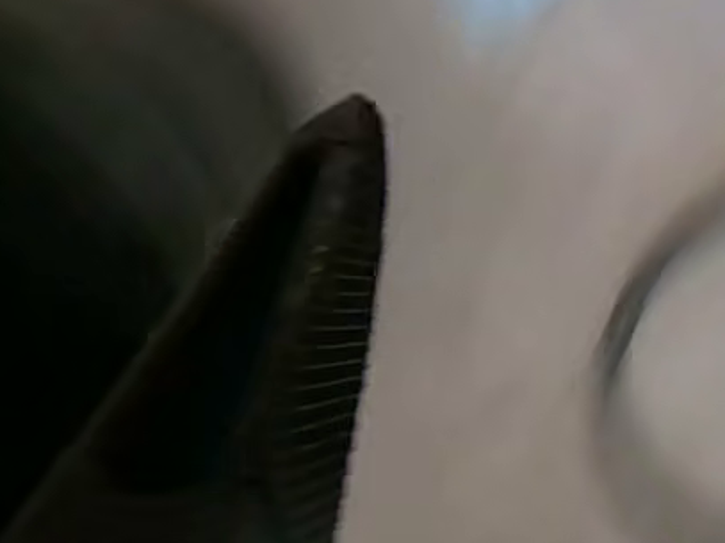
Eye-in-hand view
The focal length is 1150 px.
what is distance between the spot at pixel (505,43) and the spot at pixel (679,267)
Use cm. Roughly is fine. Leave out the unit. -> 16
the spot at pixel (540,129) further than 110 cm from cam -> no
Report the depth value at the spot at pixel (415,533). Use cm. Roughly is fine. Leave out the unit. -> 68
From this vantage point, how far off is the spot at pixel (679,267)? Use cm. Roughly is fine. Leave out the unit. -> 62
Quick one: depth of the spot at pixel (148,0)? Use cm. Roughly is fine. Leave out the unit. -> 61
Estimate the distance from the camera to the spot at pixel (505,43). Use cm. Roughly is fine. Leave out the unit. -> 59
